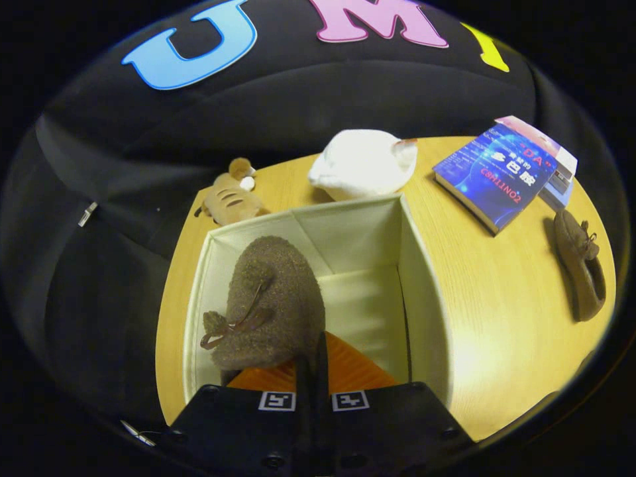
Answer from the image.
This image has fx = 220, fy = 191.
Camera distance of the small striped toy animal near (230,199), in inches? 15.5 inches
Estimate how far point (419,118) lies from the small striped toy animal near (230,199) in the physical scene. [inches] 21.3 inches
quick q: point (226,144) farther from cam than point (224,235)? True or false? true
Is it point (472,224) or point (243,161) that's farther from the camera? point (243,161)
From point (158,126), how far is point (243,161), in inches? 12.2 inches
